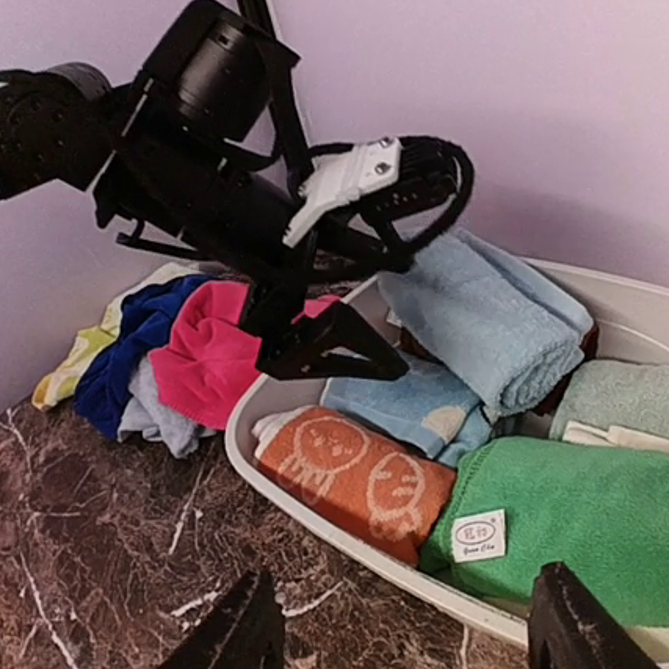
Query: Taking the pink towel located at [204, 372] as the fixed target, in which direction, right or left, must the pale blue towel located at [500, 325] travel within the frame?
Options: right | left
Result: left
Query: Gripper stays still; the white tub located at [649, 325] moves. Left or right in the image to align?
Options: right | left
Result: left
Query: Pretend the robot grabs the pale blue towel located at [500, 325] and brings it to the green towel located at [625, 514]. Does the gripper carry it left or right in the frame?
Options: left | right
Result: right
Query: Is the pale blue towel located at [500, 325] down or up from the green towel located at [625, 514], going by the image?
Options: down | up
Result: up
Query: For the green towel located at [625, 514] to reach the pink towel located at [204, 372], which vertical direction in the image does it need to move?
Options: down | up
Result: up
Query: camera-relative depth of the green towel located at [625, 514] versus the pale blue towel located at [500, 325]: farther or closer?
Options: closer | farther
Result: closer
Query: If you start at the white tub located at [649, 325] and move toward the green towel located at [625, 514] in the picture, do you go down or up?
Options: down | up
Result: down
